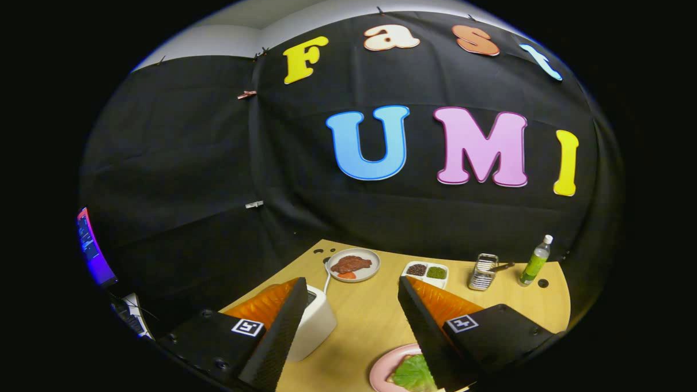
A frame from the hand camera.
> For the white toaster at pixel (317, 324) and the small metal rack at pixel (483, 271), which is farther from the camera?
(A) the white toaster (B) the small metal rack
(B) the small metal rack
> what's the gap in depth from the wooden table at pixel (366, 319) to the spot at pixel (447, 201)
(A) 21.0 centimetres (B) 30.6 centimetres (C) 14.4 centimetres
(A) 21.0 centimetres
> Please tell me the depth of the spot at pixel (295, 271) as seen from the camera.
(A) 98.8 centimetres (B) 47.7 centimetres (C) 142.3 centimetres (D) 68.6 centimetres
(D) 68.6 centimetres
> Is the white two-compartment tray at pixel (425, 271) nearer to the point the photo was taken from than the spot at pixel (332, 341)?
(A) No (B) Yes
(A) No
